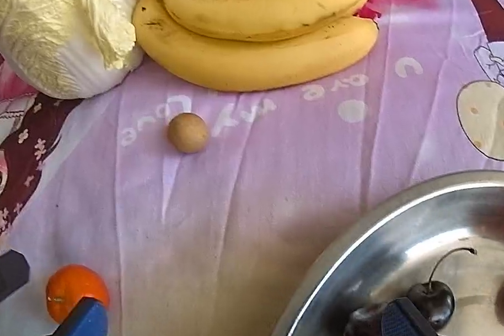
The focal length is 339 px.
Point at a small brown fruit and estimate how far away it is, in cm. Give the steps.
Position in the image: (187, 133)
Edges: (173, 118), (204, 149)
Span in the image = sqrt((204 - 173)^2 + (149 - 118)^2) = 44 px
Physical span: about 2.7 cm
Distance from the camera = focal length * physical span / span in the image = 339 * 2.7 / 44 = 20.8 cm
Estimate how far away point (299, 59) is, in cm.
20.2
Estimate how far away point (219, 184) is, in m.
0.201
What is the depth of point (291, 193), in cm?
18.8
